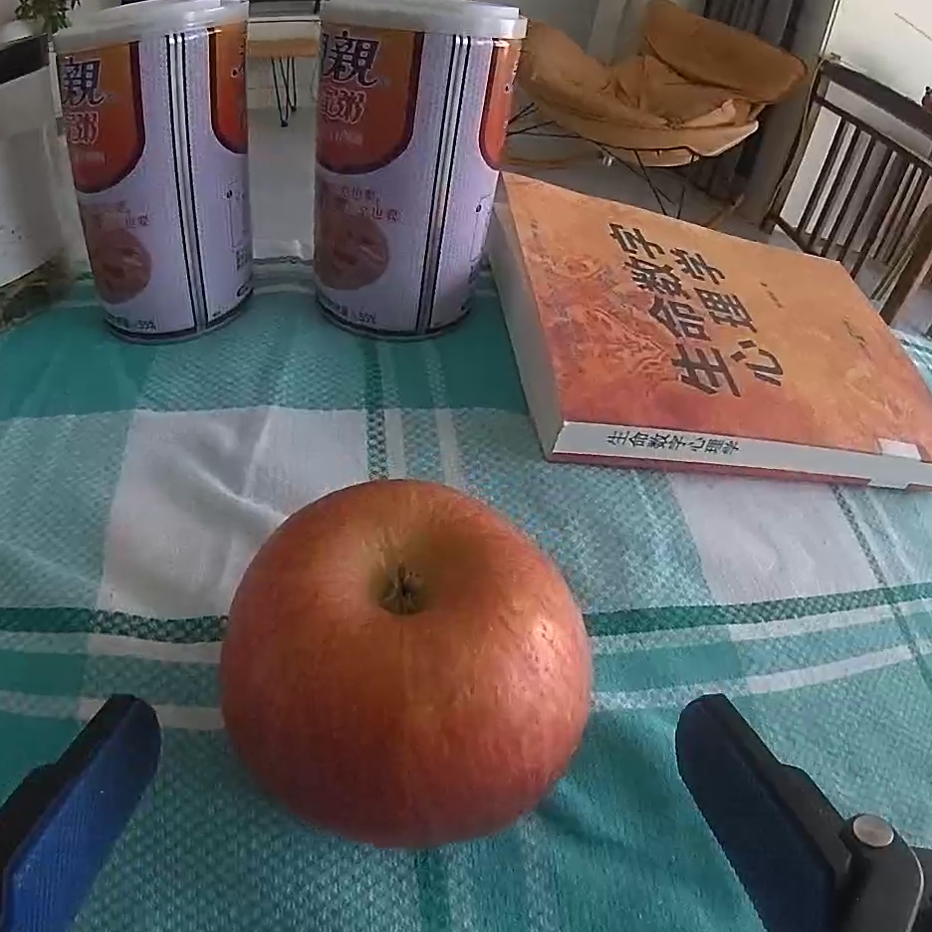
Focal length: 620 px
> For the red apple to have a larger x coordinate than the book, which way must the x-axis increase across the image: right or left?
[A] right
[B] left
[B] left
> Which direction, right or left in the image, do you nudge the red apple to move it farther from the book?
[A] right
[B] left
[B] left
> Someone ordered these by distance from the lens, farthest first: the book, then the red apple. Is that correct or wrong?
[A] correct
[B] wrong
[A] correct
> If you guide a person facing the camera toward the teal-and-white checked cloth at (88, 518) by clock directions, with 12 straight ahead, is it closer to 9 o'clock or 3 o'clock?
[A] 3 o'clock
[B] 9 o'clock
[A] 3 o'clock
